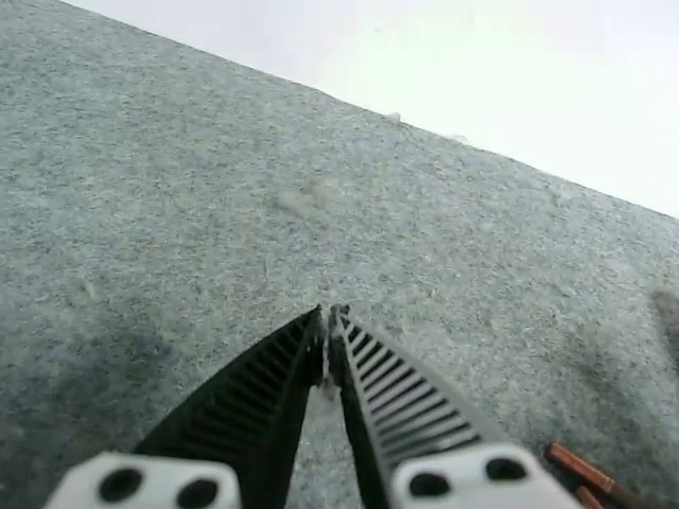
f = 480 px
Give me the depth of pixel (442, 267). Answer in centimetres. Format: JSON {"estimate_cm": 31.1}
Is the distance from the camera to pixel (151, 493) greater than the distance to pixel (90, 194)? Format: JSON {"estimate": false}
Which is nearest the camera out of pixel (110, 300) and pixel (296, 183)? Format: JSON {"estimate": "pixel (110, 300)"}
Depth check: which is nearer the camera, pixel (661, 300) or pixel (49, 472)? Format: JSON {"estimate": "pixel (49, 472)"}
